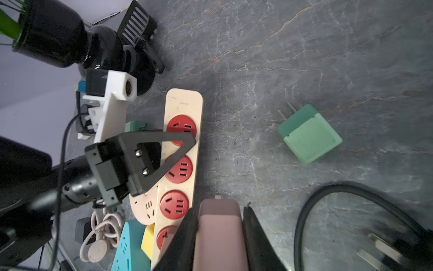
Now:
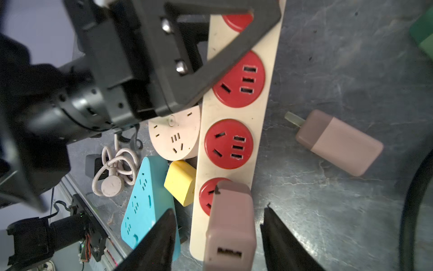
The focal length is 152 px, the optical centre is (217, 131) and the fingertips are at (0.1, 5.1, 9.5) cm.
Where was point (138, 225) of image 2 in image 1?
out of view
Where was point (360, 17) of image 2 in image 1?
[257, 119]
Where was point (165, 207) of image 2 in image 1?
[141, 269]
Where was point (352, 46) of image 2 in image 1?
[255, 137]
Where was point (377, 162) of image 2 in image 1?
[279, 218]
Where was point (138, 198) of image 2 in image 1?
[119, 262]
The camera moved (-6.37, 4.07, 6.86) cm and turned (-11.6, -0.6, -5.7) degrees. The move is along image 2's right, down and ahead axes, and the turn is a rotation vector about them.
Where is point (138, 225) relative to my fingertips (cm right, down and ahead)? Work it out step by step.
Match in image 1: out of view, so can't triangulate
Depth ≈ 22.4 cm
Right of the camera ≈ -11.7 cm
Down from the camera ≈ 12.9 cm
Offset = (right, down, depth) - fingertips = (-11.7, 12.9, 22.4) - (0.1, 5.1, 9.5) = (-11.8, 7.8, 12.9) cm
Between the fingers? no
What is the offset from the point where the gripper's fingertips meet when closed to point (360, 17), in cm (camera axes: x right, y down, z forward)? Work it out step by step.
Match in image 1: (257, 119)
Lens distortion: small
Without the rotation = (257, 119) rotated by (11.6, 0.6, 5.7) degrees = (263, 91)
Shift in x = 263 - 360 = -97 px
Pixels from centre = 263 - 217 = 46 px
Depth = (focal length * move right - pixels from centre * move ahead) / shift = (152 * (-6.37) - 46 * 6.86) / (-97) = (-968.24 - 315.56) / (-97) = -1283.8 / (-97) = 13.2 cm
Right of the camera ≈ 12.5 cm
Down from the camera ≈ -9.3 cm
Offset = (right, down, depth) - fingertips = (12.5, -9.3, 13.2) - (0.1, 5.1, 9.5) = (12.4, -14.4, 3.7) cm
Between the fingers? no
